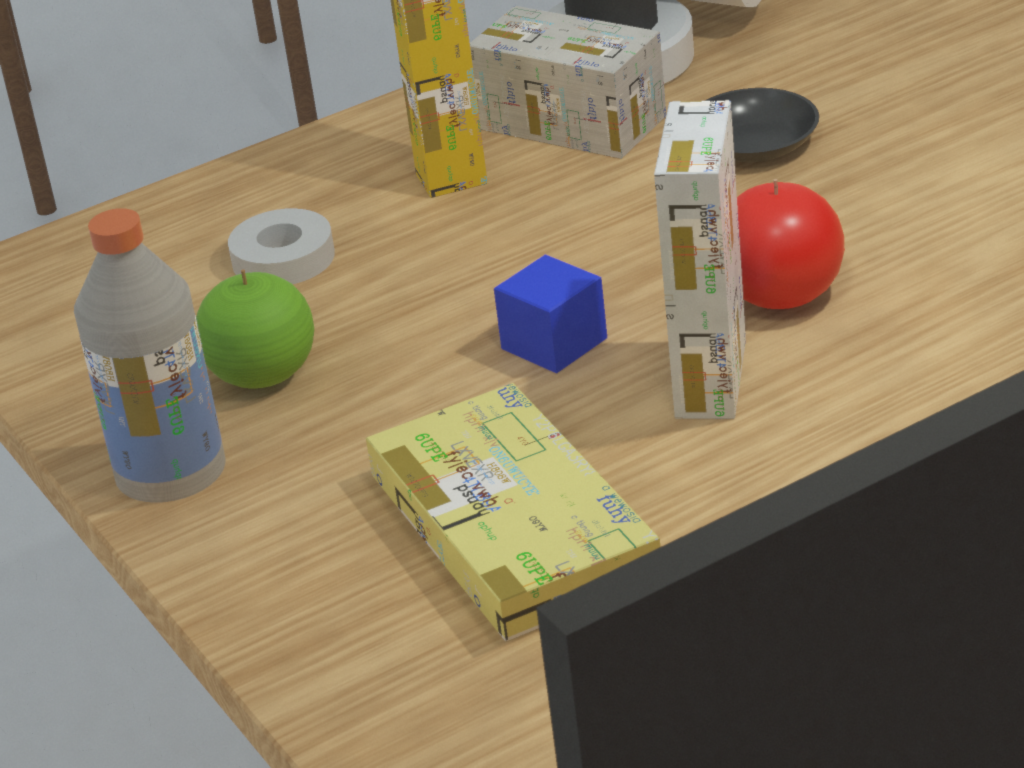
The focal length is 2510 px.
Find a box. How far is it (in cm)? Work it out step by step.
Position in the image: (701, 258)
Edge pixels: (690, 101), (710, 418)
Span in pixels = sqrt((710 - 690)^2 + (418 - 101)^2) = 318 px
Actual span ≈ 19.4 cm
Depth = focal length * actual span / span in pixels = 2510 * 19.4 / 318 = 153.1 cm
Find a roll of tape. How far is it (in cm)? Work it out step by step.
Position in the image: (283, 244)
Edge pixels: (230, 256), (332, 238)
Span in pixels = sqrt((332 - 230)^2 + (256 - 238)^2) = 104 px
Actual span ≈ 7.1 cm
Depth = focal length * actual span / span in pixels = 2510 * 7.1 / 104 = 171.4 cm
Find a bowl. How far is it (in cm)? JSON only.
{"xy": [768, 122], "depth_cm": 182.3}
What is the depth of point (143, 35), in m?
3.905
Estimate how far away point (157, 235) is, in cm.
179.1
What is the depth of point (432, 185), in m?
1.788
